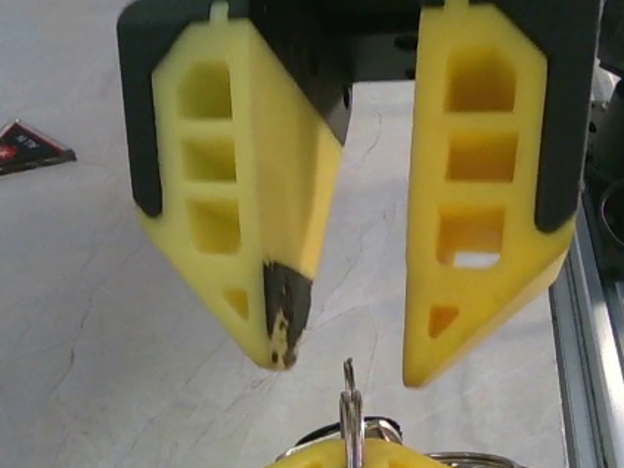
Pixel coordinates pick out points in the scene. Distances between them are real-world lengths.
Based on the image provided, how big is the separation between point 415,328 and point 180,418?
0.194 m

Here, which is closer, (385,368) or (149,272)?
(385,368)

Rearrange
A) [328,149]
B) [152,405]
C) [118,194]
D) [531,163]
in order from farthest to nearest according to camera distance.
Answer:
1. [118,194]
2. [152,405]
3. [328,149]
4. [531,163]

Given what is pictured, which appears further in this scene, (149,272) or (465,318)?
(149,272)

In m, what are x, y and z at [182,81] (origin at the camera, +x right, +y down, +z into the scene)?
(-0.022, -0.026, 0.102)

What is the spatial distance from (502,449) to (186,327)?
16.4cm

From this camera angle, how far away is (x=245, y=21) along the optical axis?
0.319 ft

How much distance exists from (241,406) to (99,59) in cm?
38.2

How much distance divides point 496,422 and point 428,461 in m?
0.196

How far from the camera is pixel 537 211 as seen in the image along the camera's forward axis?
0.086 meters

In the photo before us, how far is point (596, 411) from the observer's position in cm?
26.0

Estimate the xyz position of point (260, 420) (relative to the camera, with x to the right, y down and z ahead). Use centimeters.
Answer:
(-2.3, 8.4, 25.9)

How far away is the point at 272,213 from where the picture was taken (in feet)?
0.346

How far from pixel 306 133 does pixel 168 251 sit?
3.8 cm

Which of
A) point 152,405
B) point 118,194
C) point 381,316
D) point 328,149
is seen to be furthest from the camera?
point 118,194

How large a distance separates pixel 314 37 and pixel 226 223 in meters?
0.047

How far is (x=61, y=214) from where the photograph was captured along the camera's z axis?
0.367 metres

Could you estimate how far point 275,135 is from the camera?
0.349 ft

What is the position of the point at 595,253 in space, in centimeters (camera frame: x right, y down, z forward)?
(16.9, 1.1, 33.5)

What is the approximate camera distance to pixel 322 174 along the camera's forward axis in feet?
0.433

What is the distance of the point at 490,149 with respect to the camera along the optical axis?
3.52 inches

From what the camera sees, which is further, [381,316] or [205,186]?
[381,316]

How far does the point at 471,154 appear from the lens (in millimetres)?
91
